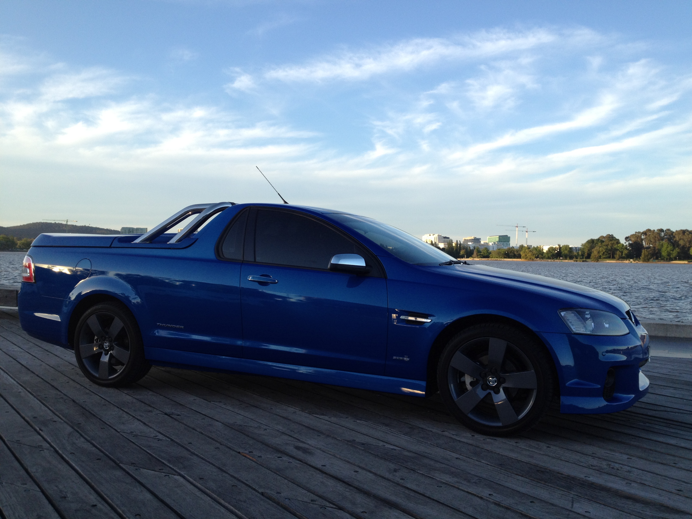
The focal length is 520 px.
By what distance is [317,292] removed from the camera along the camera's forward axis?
3520mm

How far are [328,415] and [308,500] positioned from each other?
4.28 ft

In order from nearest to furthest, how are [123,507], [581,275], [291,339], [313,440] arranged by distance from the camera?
[123,507] → [313,440] → [291,339] → [581,275]

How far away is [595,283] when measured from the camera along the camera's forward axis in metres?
51.3

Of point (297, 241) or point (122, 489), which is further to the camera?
point (297, 241)

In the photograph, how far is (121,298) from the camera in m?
4.12

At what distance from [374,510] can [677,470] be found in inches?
67.3

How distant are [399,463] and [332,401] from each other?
1275 mm

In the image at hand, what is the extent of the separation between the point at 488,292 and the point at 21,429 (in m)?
2.90

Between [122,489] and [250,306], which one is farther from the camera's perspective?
[250,306]

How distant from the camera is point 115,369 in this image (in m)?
4.20

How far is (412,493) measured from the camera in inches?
91.7

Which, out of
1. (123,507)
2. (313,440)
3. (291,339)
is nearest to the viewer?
(123,507)

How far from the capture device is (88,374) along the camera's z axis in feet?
13.8

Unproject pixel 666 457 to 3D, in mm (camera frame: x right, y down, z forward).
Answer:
(1780, 1101, 2910)

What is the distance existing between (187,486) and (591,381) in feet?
7.50

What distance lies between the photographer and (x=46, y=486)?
232 cm

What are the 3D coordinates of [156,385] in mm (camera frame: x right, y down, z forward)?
(-1548, 1034, 4285)

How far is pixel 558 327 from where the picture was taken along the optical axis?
10.1 ft

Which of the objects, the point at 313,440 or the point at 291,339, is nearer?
the point at 313,440

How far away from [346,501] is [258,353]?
1654 mm

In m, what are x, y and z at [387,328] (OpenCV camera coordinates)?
(0.27, 0.44, 3.38)

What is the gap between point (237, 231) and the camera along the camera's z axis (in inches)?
156
